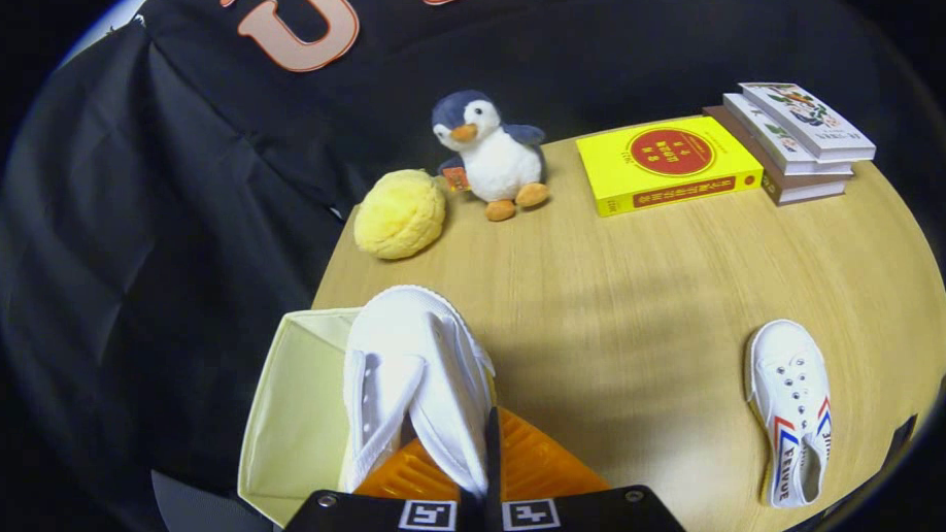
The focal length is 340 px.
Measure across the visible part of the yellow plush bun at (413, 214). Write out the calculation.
True size ≈ 14.3 cm
Endpoints: (357, 214), (444, 214)
Apparent size = 444 − 357 = 87 px
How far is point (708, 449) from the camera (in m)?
0.226
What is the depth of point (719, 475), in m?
0.200
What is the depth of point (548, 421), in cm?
31.8
